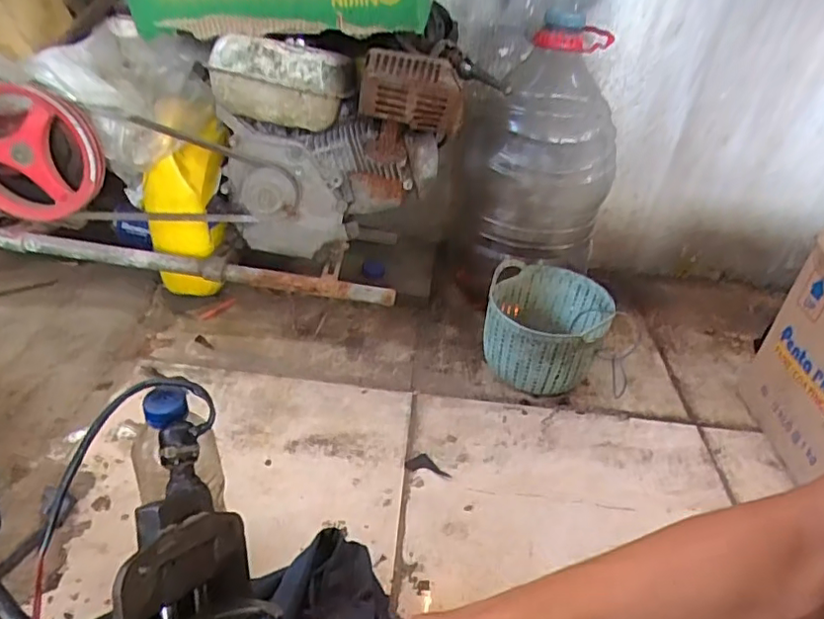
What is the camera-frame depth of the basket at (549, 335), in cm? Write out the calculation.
Opposite edges: (548, 264), (548, 396)
Real span parallel to the image plane ≈ 19.6 cm
Span in pixels = 396 − 264 = 132 px
Focal length ≈ 580 px
Distance = focal length × real span / span in pixels = 580 × 19.6 / 132 = 86.1 cm
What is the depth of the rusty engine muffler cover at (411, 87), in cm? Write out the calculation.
Opposite edges: (359, 81), (464, 102)
Real span parallel to the image plane ≈ 14.4 cm
Span in pixels = √((464 − 359)² + (102 − 81)²) = 107 px
Distance = focal length × real span / span in pixels = 580 × 14.4 / 107 = 78.1 cm
